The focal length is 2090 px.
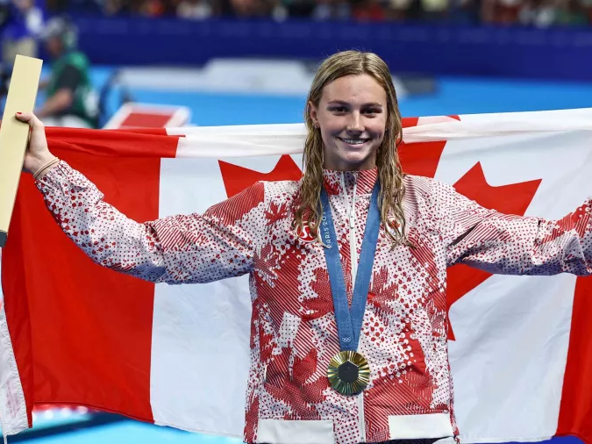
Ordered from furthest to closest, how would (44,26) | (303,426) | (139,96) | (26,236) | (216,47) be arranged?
(216,47)
(139,96)
(44,26)
(26,236)
(303,426)

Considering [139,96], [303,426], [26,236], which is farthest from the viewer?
[139,96]

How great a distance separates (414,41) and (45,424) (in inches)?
1170

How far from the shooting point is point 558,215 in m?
7.06

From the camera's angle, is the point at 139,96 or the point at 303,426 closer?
the point at 303,426

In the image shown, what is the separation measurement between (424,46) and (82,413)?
96.9ft

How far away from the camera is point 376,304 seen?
5.04 m

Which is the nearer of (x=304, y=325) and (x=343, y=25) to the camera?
(x=304, y=325)

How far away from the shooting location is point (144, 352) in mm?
6936

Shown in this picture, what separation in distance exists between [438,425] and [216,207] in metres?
0.86

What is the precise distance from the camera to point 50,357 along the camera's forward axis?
6777 millimetres

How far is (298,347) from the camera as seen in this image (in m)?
5.06

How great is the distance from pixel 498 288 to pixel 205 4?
3628cm

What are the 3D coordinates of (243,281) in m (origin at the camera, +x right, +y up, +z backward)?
(-0.18, -0.20, -6.97)

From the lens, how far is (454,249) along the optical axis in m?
5.37

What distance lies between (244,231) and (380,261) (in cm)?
41

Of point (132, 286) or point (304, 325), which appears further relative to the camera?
point (132, 286)

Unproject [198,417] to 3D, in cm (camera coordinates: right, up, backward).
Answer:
(-33, -66, -706)

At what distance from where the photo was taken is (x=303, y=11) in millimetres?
41098

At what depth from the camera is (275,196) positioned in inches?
210

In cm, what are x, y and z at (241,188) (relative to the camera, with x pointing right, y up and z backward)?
(-18, 11, -700)

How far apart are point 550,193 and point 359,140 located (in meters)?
2.06

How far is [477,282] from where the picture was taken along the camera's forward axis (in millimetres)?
7021
